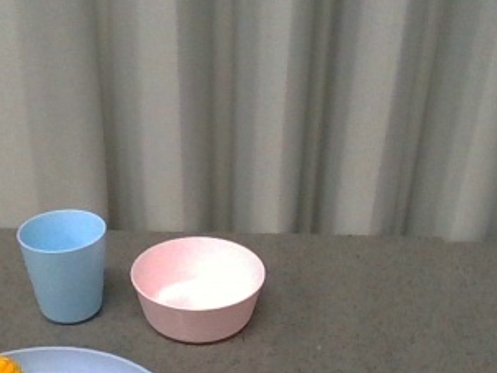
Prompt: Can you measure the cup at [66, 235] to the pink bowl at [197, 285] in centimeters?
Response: 13.4 centimetres.

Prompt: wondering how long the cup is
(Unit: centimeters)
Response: 10.4 centimetres.

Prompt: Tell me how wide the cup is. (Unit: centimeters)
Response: 6.6 centimetres.

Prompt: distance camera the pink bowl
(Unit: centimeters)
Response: 63.6 centimetres.

